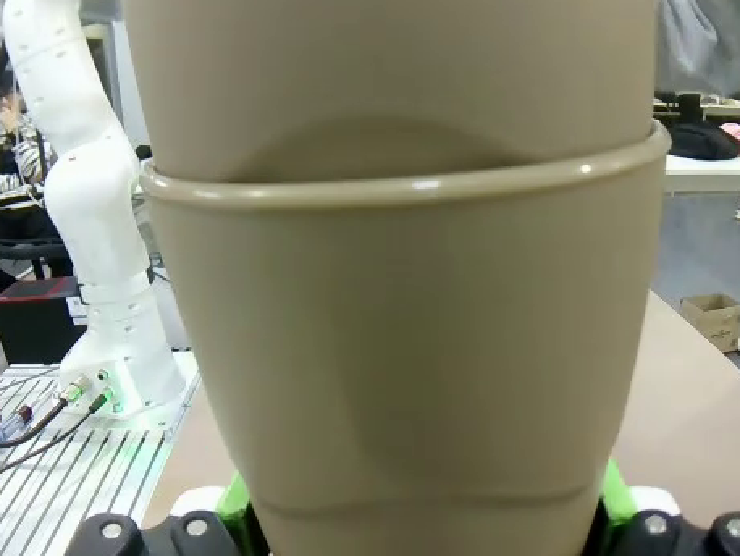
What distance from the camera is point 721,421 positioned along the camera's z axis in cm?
47.8

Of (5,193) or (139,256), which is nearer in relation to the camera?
(139,256)

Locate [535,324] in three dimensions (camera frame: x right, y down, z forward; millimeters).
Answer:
(19, 5, 65)

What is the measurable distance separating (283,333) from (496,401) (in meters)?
0.03

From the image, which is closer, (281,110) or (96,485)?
(281,110)

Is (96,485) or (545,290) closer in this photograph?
(545,290)

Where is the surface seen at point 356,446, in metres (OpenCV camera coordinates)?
(-0.002, 0.022, 0.074)

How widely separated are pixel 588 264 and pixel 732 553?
0.06 meters

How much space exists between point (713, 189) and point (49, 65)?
1831 millimetres

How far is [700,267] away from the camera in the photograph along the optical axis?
125.61 inches

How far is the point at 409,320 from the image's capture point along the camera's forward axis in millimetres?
64

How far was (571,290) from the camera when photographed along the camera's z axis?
0.07 metres

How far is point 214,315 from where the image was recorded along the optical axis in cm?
7.2

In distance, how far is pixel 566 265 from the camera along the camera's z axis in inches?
2.47

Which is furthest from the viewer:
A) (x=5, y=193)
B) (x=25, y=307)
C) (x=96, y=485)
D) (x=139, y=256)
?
(x=5, y=193)

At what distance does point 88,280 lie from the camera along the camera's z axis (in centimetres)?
75.2

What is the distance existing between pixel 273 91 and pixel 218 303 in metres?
0.03

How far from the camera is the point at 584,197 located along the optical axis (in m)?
0.06

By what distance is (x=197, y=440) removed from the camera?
53.1cm

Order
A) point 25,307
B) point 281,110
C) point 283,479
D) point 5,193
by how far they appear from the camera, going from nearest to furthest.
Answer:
point 281,110, point 283,479, point 25,307, point 5,193

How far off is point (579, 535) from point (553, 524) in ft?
0.04

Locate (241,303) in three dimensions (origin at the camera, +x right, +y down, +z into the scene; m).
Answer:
(-0.015, 0.003, 0.069)
